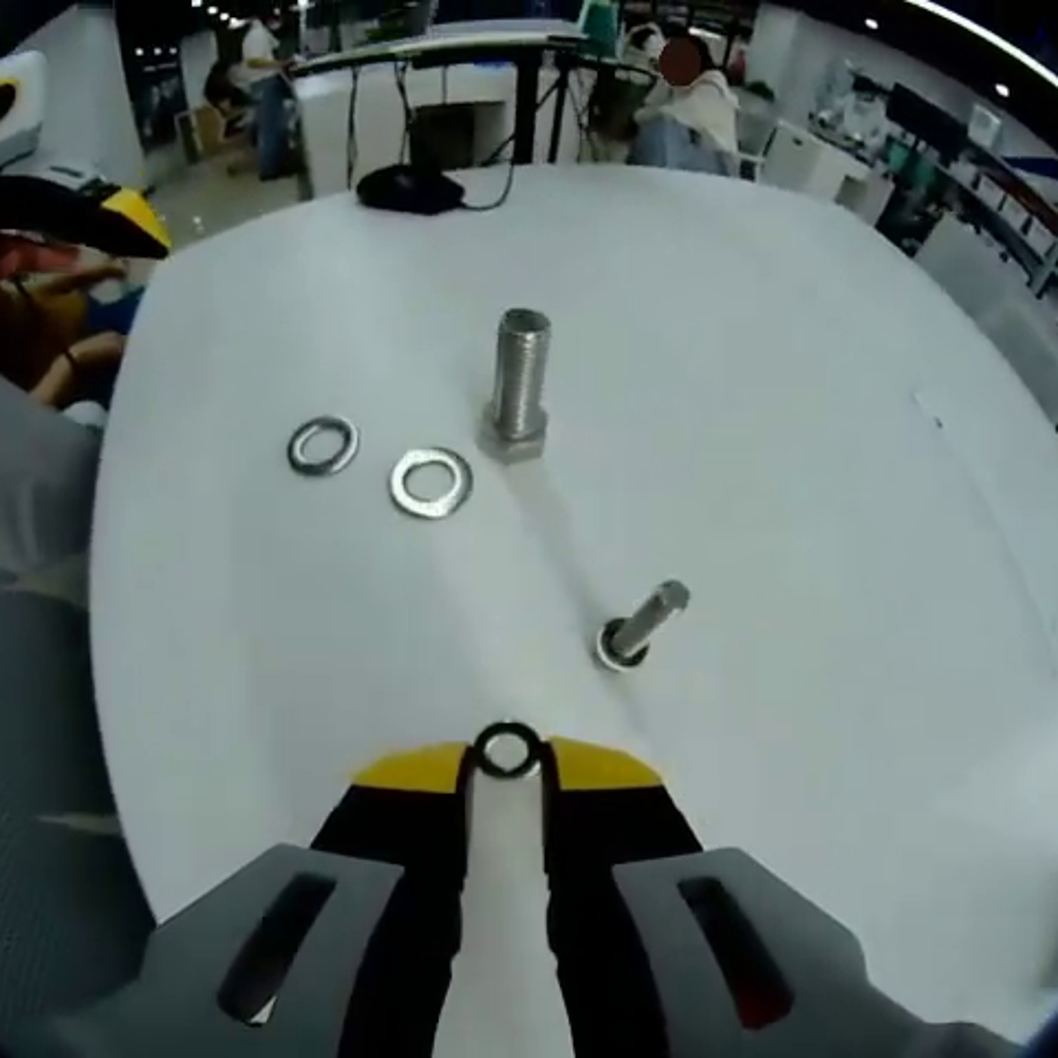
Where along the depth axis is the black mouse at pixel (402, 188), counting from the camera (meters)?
Approximately 0.329 m.
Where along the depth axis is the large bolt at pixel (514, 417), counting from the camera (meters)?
Approximately 0.189 m.
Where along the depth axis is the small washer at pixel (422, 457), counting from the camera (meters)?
Approximately 0.207 m.
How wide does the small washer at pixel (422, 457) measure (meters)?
Approximately 0.035 m.
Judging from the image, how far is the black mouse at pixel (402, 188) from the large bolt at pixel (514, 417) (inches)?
Approximately 12.3 in.
